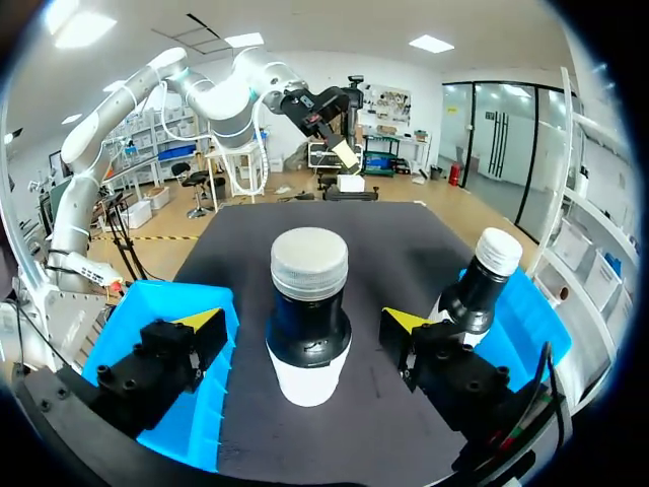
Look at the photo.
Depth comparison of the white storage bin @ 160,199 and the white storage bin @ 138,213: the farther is the white storage bin @ 160,199.
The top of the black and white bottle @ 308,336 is 19.6cm above the tabletop.
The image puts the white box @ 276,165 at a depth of 392.5cm.
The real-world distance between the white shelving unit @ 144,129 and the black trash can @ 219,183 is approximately 285.5cm.
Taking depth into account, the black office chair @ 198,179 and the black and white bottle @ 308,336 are 255.7cm apart.
